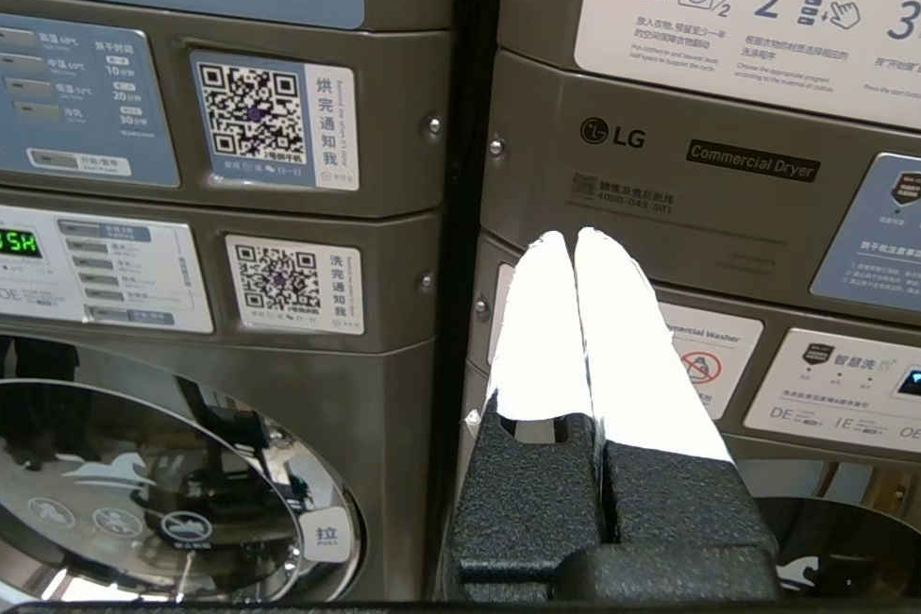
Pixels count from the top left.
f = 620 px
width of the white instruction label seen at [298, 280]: 98 millimeters
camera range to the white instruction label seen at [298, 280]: 472 millimeters
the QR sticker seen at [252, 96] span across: 63 millimeters
